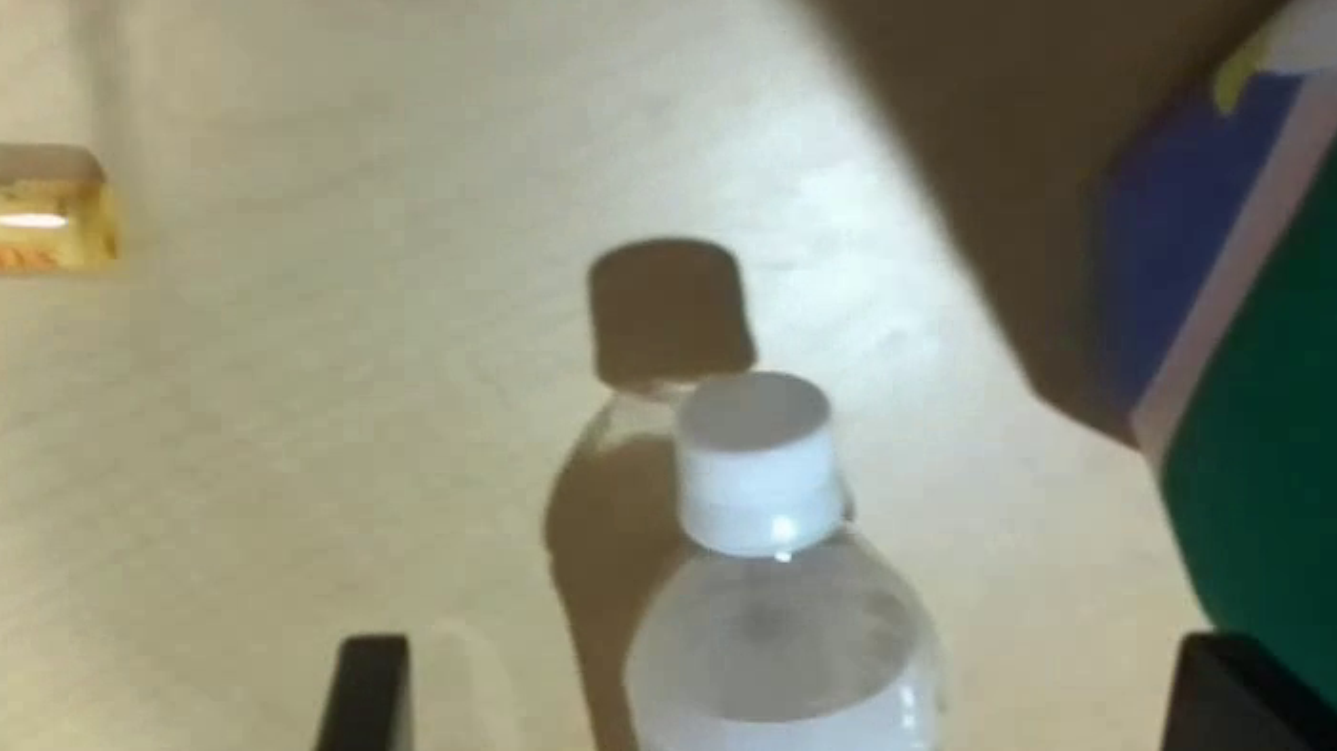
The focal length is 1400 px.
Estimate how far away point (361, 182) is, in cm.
27.0
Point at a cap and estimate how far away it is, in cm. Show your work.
Pixel: (760, 460)
Edge pixels: (677, 477), (835, 451)
Span in the image = sqrt((835 - 677)^2 + (477 - 451)^2) = 160 px
Actual span ≈ 3.0 cm
Depth = focal length * actual span / span in the image = 1400 * 3.0 / 160 = 26.2 cm
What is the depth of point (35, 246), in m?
0.254
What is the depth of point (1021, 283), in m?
0.297
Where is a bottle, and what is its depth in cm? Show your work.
Pixel: (784, 656)
Edge pixels: (628, 695), (938, 671)
Span in the image = sqrt((938 - 628)^2 + (695 - 671)^2) = 311 px
Actual span ≈ 6.0 cm
Depth = focal length * actual span / span in the image = 1400 * 6.0 / 311 = 27.0 cm
